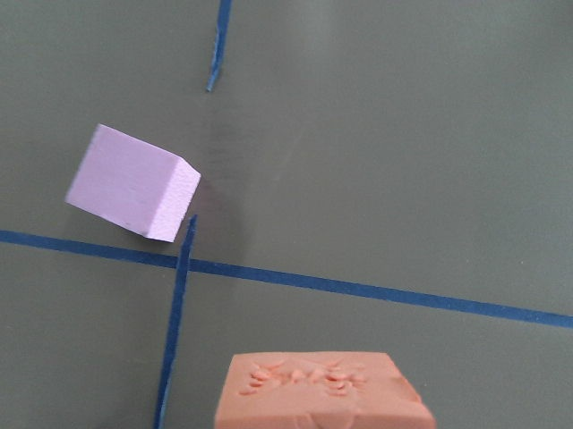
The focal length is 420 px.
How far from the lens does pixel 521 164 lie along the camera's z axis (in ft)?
1.118

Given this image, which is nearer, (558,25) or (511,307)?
(511,307)

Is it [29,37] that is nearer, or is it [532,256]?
[532,256]

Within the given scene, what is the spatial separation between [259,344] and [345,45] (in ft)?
0.850

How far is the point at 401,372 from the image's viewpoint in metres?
0.327

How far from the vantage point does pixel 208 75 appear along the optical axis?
35.3cm

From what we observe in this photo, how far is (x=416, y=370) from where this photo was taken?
0.327 meters

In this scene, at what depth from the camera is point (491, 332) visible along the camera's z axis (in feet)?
1.077

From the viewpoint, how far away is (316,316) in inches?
13.08

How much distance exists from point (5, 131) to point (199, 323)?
0.232m

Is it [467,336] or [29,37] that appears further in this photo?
[29,37]

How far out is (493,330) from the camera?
32.8 centimetres

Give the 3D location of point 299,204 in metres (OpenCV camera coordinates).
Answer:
(0.011, -0.010, 0.341)

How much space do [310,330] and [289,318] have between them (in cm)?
1.9

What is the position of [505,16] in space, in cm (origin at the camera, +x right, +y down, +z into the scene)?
(18.7, -17.1, 35.3)

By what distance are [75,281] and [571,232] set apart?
40.4cm

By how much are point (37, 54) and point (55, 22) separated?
3.2 centimetres

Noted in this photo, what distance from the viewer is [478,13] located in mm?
353

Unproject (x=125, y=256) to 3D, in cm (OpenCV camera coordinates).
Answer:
(-13.1, 3.2, 33.9)

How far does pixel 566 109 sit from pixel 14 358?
1.628 ft

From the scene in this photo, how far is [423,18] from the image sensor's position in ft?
1.161
